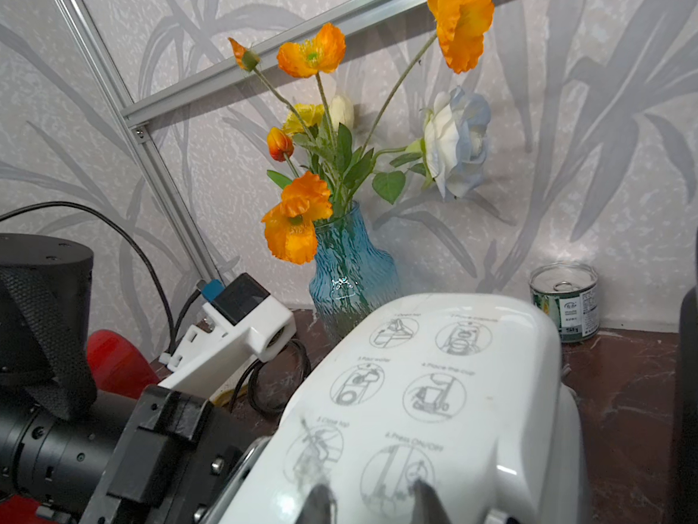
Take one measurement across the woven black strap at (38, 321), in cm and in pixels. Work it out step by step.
True span ≈ 7.7 cm
Edges: (20, 267), (71, 419)
Apparent span = √((71 - 20)² + (419 - 267)²) = 160 px
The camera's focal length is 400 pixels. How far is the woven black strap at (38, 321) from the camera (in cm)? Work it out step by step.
Depth = focal length × true span / apparent span = 400 × 7.7 / 160 = 19.2 cm
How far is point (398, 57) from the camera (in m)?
0.49
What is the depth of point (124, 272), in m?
0.78
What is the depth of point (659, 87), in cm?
38.3
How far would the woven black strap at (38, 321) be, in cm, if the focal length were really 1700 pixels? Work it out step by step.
Depth = focal length × true span / apparent span = 1700 × 7.7 / 160 = 81.8 cm
